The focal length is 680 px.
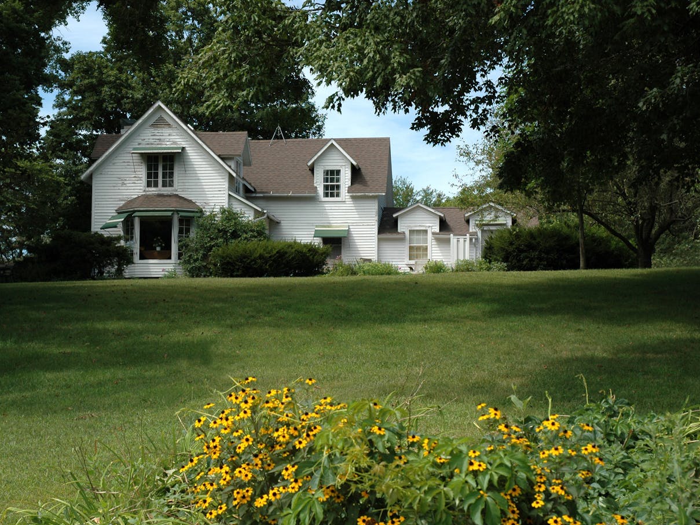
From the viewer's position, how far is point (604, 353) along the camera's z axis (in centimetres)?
1053

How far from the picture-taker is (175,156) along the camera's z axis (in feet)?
105

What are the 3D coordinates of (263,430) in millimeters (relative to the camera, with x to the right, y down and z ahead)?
(-464, 906, 3662)

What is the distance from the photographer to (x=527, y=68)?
13.6 m

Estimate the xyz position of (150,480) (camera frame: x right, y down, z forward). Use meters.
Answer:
(-1.30, 1.43, 4.45)

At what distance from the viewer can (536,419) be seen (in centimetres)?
395

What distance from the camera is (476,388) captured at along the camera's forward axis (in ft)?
27.9

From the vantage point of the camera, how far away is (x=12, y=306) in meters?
15.6

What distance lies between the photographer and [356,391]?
325 inches

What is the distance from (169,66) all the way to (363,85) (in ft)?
56.5

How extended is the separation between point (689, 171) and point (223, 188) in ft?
68.8

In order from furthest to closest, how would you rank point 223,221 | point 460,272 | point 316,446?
point 223,221
point 460,272
point 316,446

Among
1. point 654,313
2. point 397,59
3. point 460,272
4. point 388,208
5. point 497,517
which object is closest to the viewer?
point 497,517

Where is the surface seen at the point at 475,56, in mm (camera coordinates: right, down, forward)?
(2142, -3533, 11751)

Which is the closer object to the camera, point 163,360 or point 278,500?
point 278,500

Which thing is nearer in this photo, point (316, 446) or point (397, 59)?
point (316, 446)

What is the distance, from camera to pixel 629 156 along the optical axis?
63.3 feet

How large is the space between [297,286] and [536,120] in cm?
738

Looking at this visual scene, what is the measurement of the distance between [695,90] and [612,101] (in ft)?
5.91

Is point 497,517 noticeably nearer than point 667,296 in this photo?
Yes

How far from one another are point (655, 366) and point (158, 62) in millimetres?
12445

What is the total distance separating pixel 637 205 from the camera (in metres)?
27.3

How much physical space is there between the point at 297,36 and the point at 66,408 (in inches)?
285
